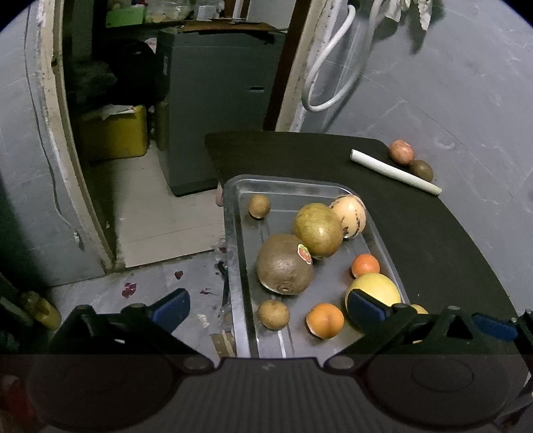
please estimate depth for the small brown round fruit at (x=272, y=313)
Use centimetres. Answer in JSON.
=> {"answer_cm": 20.6}
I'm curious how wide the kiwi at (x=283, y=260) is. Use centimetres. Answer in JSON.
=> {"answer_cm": 5.1}
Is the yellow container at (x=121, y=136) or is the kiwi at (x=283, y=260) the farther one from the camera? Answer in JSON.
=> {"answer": "yellow container"}
